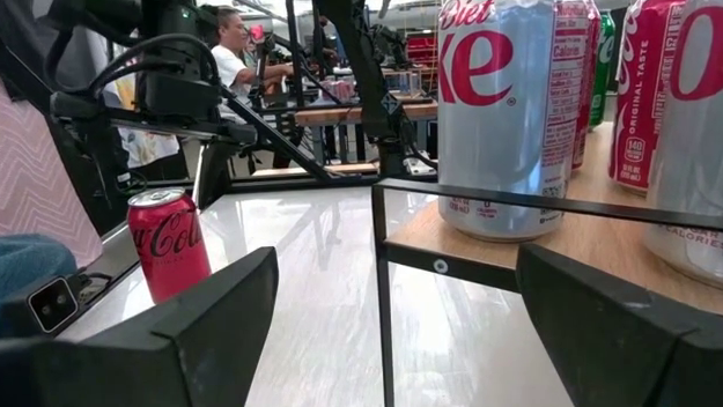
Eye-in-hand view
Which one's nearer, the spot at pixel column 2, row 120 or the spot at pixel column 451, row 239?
spot at pixel column 451, row 239

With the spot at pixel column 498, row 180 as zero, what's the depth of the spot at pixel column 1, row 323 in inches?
7.7

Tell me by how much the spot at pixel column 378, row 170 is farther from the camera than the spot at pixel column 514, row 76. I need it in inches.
26.1

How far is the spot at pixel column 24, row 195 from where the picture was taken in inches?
97.6

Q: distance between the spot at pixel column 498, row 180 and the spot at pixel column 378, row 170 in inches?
25.6

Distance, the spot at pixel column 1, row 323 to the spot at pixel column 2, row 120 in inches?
112.5

